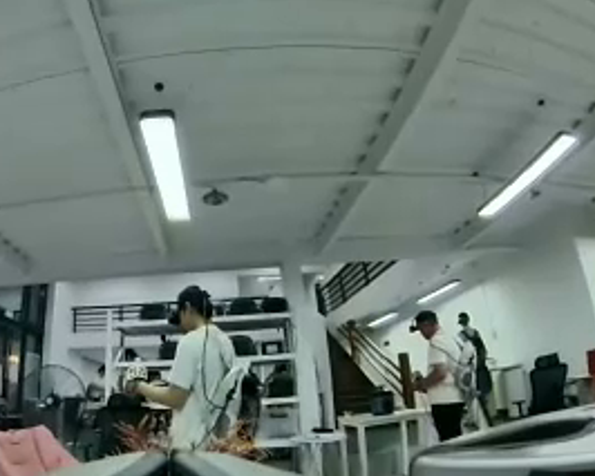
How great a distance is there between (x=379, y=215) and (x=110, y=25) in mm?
3274

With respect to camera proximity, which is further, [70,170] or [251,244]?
[251,244]

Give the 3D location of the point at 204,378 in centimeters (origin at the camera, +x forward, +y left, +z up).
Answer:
(149.5, 41.3, -67.9)

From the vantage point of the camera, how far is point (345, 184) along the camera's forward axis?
3.337 meters

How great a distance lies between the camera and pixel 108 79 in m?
1.482

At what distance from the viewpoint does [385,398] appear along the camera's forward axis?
3.341m

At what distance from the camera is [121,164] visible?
2369mm

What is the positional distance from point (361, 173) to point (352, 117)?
0.593m

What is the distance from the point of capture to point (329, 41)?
6.427ft

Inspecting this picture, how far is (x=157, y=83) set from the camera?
73.46 inches

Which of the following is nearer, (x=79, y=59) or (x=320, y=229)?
(x=79, y=59)

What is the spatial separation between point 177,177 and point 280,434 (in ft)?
8.465

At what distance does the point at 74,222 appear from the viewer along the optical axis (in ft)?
9.271

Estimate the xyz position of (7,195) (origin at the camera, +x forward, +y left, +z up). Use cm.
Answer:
(219.2, 240.8, 47.1)

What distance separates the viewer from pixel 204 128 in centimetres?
230.3

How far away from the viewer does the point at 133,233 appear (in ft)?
10.813

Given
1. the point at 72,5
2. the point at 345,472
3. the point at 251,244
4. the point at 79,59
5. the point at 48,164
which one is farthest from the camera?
the point at 251,244

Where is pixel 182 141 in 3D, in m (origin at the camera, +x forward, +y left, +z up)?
(2.348, 0.790, 0.721)

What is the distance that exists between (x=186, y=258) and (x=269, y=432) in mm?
2149

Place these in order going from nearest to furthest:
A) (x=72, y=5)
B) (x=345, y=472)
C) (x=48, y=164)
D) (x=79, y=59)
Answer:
1. (x=72, y=5)
2. (x=79, y=59)
3. (x=48, y=164)
4. (x=345, y=472)

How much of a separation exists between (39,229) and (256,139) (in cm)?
233.8

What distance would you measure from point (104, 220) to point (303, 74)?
2230 millimetres

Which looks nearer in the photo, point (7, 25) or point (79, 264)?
point (7, 25)
